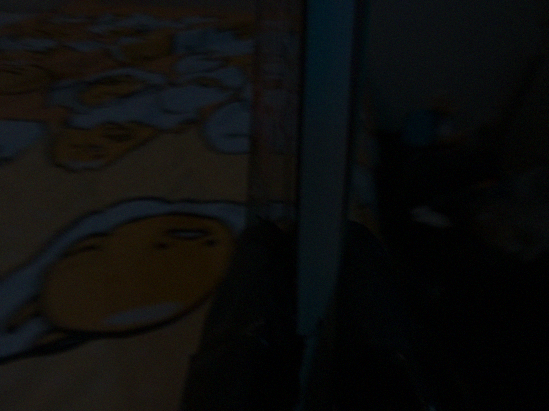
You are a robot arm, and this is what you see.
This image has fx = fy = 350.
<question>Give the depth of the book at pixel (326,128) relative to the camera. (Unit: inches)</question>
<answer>It's about 2.5 in away.</answer>
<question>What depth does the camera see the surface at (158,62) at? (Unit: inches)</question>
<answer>I'd say 28.1 in.</answer>
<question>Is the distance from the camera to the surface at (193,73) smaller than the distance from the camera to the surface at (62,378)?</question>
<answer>no</answer>
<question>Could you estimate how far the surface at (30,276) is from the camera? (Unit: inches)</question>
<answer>About 10.9 in from the camera.</answer>
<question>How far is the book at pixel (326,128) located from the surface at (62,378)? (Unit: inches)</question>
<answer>Roughly 9.9 in.</answer>
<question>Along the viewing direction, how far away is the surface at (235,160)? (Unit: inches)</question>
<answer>Maybe 15.9 in.</answer>
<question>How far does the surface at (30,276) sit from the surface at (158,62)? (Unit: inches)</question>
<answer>Somewhere around 22.0 in.</answer>
